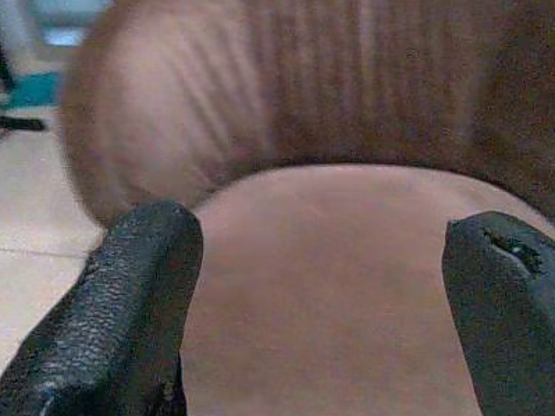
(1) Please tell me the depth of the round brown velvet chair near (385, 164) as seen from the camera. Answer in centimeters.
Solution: Approximately 93.0 centimeters
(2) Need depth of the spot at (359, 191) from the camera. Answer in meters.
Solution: Approximately 0.856 meters
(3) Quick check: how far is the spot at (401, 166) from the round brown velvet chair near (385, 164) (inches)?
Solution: Approximately 1.0 inches
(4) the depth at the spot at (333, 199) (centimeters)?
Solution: Approximately 83.8 centimeters
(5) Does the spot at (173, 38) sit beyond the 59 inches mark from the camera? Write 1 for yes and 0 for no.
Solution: 0
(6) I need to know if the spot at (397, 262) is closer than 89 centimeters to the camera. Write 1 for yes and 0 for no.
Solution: 1
